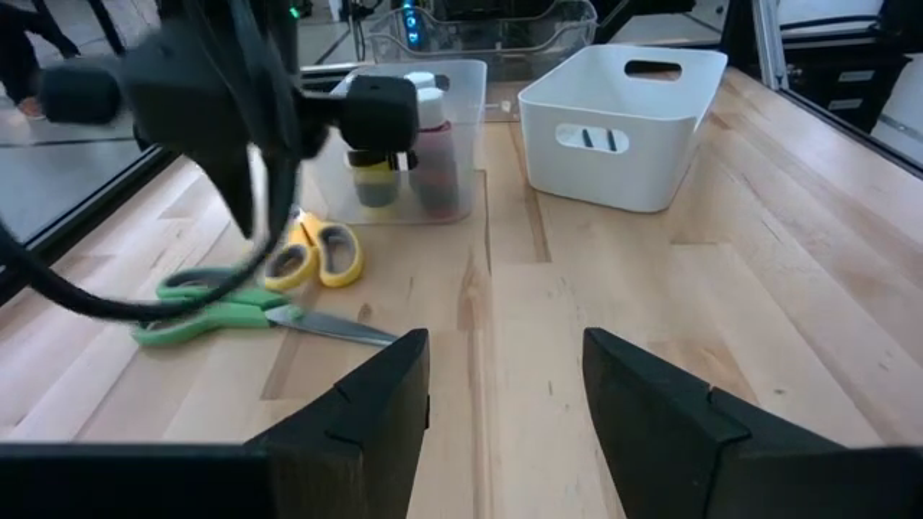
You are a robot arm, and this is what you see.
**Question:** From the camera's view, which side of the gripper is the scissors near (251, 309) not on, right or left?
**Answer:** right

**Question:** If an object at the centre and the scissors were listed from right to left, would the scissors be listed before or after the centre object?
**Answer:** after

